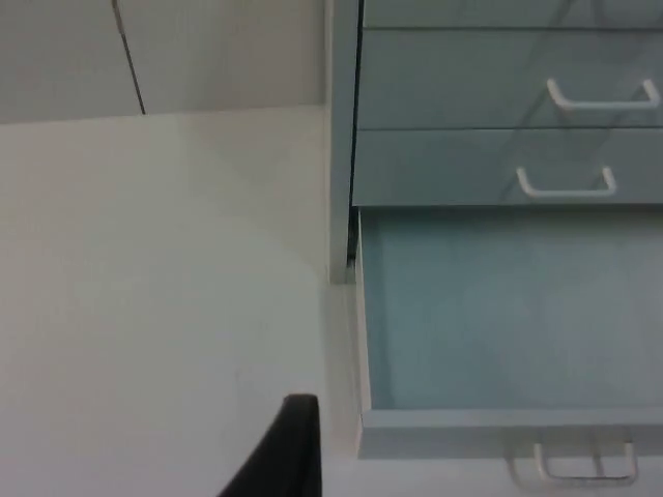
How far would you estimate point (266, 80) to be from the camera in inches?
27.36

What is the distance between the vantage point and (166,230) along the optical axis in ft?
1.98

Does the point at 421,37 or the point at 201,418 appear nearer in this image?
the point at 421,37

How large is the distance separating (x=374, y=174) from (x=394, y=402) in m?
0.17

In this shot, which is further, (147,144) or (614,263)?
(147,144)

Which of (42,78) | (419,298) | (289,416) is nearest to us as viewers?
(289,416)

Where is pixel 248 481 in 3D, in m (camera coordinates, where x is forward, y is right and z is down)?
(0.086, -0.012, 0.030)

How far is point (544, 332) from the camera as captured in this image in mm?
535

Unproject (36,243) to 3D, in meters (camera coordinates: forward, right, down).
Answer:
(0.590, -0.275, -0.015)

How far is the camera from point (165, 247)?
1.940ft

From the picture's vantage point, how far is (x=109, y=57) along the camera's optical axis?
0.65 meters

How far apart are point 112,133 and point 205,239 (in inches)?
7.60

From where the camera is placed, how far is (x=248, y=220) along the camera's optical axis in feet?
2.02

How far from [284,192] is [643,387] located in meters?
0.37

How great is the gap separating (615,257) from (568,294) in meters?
0.06

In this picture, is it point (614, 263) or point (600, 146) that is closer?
point (600, 146)

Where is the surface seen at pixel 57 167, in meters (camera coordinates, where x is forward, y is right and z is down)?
(0.657, -0.285, -0.095)

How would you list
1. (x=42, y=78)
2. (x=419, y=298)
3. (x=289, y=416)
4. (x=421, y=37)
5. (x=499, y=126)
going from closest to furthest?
(x=289, y=416) → (x=421, y=37) → (x=499, y=126) → (x=419, y=298) → (x=42, y=78)

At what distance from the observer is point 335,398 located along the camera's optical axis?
1.627 feet

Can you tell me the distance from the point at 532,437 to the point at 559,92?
0.750 feet

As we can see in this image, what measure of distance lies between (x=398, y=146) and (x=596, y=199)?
0.17 meters

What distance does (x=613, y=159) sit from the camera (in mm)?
471

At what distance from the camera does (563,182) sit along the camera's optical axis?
48.6 cm
